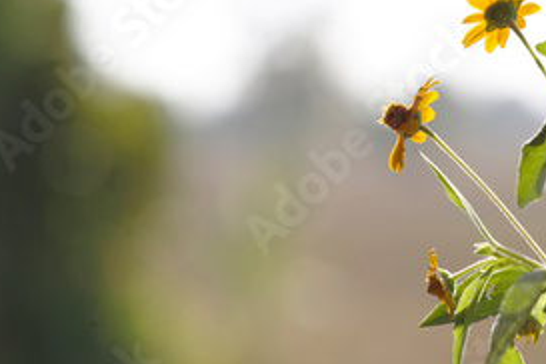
Now find how far the spot at <507, 9> is from the yellow flower @ <411, 121>. [cm]

4.7 cm

What's the camera depth reading for the spot at <535, 183>? [cm]

43.6 cm

Estimate the distance from the camera to the yellow flower @ <411, 121>. [cm]

49.2 cm

The spot at <507, 9>: more than 24 cm from the lens or not?

yes

